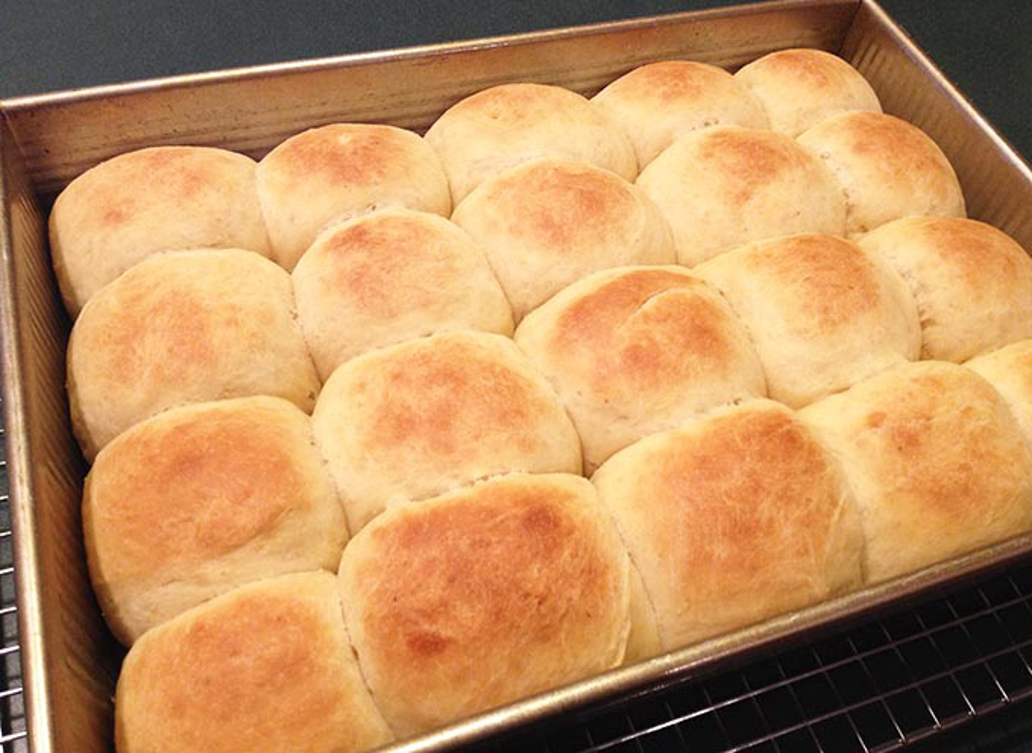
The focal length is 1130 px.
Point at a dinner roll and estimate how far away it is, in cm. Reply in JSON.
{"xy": [486, 598], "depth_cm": 24.4}
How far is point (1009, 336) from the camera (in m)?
0.316
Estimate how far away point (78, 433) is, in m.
0.284
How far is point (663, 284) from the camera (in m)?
0.297
